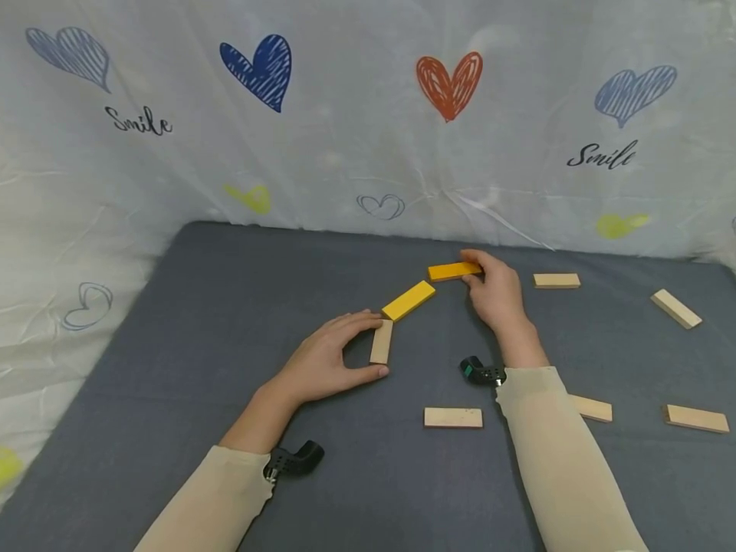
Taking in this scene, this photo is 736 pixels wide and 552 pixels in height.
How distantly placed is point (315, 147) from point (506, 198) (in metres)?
0.29

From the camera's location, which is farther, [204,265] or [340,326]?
[204,265]

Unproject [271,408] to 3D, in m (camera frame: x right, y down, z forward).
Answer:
(-0.114, 0.177, 0.456)

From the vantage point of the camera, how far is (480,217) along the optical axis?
1.923ft

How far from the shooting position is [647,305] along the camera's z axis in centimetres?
54.1

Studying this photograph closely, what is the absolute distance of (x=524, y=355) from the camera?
45.8 cm

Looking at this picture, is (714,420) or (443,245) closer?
(714,420)

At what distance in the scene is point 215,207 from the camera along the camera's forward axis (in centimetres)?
67.0

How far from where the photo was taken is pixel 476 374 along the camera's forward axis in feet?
1.60

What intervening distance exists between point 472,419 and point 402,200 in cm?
37.1

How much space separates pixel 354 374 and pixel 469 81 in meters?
0.41

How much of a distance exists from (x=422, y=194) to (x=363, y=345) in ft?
0.87

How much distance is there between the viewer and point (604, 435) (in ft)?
1.45

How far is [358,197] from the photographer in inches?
23.36

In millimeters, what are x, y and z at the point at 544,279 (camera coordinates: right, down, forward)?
(293, 6, 571)

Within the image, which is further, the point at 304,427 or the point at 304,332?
the point at 304,332

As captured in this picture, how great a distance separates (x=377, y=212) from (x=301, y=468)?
0.42 m

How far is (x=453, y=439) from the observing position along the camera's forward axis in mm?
457

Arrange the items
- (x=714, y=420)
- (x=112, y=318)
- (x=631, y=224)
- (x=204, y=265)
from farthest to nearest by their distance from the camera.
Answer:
(x=204, y=265), (x=112, y=318), (x=631, y=224), (x=714, y=420)

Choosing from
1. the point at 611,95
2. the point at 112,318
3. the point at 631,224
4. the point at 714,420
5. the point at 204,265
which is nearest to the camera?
the point at 611,95

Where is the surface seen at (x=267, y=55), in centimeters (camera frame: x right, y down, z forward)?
(-10.1, -24.8, 38.4)

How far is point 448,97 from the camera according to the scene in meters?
0.40

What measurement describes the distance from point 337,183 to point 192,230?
31.7 centimetres
